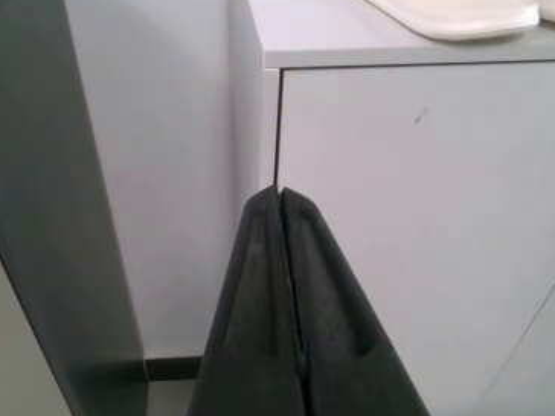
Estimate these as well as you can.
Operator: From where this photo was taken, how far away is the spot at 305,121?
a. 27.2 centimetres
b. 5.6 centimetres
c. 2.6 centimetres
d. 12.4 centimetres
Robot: a.
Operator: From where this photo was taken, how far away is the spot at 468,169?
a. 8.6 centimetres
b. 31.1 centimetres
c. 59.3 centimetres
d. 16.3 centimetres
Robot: b.
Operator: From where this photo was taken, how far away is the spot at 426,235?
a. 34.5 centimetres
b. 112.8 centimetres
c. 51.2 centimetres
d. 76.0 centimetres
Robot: a.
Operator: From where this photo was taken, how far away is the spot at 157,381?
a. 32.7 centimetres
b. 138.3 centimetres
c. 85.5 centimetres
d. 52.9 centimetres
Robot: c.
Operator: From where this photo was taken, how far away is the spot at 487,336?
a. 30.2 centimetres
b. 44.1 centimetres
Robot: b.
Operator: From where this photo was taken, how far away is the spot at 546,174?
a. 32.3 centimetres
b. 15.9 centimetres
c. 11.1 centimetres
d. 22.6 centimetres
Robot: a.
